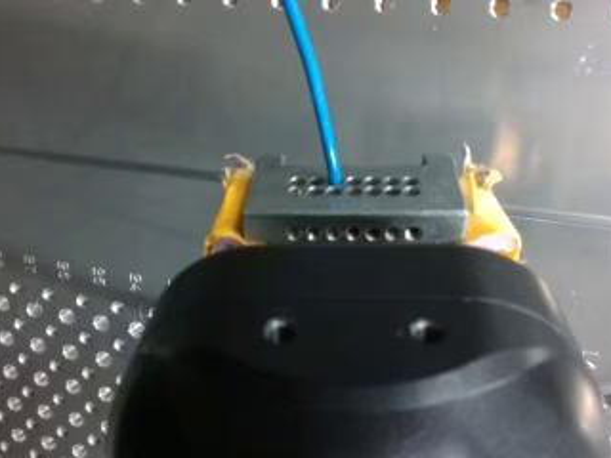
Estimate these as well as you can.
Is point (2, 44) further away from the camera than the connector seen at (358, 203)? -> yes
